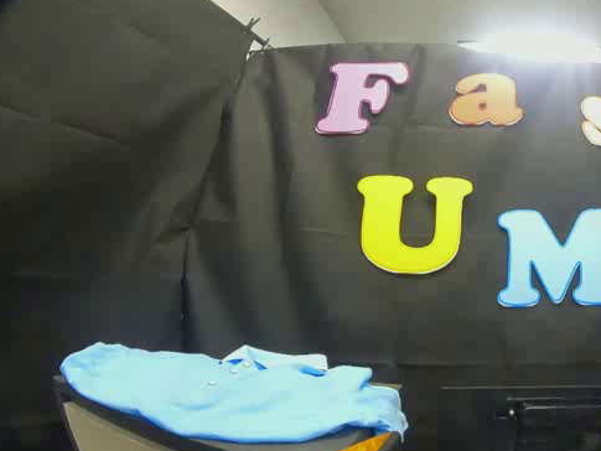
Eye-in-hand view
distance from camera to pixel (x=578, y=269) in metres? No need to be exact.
0.8 m
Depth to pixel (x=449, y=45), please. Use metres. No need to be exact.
1.2 m
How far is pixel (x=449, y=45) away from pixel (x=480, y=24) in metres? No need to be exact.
1.3 m
